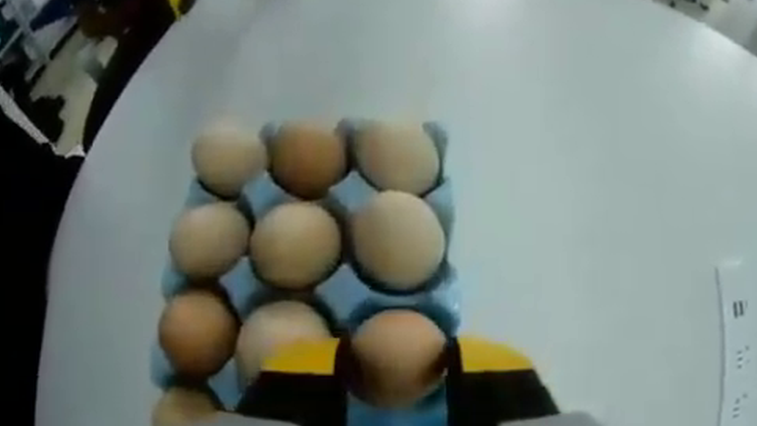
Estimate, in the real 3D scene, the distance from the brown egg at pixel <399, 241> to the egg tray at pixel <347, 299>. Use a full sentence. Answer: Going straight from the brown egg at pixel <399, 241> to the egg tray at pixel <347, 299> covers 1.3 inches.
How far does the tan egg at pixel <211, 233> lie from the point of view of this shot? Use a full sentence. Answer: The depth of the tan egg at pixel <211, 233> is 5.2 inches.
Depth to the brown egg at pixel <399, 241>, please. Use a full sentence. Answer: The distance from the camera to the brown egg at pixel <399, 241> is 5.1 inches.
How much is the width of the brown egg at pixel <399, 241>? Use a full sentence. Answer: The breadth of the brown egg at pixel <399, 241> is about 1.5 inches.
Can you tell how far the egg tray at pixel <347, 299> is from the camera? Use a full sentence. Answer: In this image, the depth of the egg tray at pixel <347, 299> is roughly 5.0 inches.
